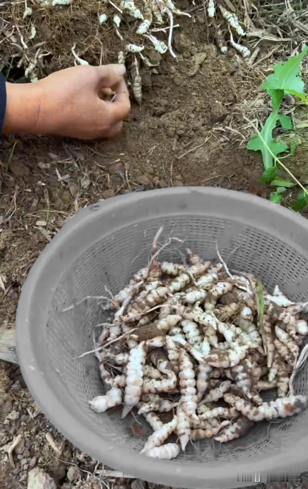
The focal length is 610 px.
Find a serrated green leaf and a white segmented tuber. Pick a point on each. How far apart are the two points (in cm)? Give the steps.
Serrated green leaf: at (267, 141), depth ≈ 75.1 cm
White segmented tuber: at (134, 378), depth ≈ 63.3 cm
Offset across the image ≈ 30.9 cm
Depth offset = 75.1 - 63.3 = 11.8 cm
Total distance = √(offset across the image² + depth offset²) = √(30.9² + 11.8²) = 33.1 cm
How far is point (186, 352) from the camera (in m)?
0.652
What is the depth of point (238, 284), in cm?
69.0
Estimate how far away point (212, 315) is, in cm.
67.3
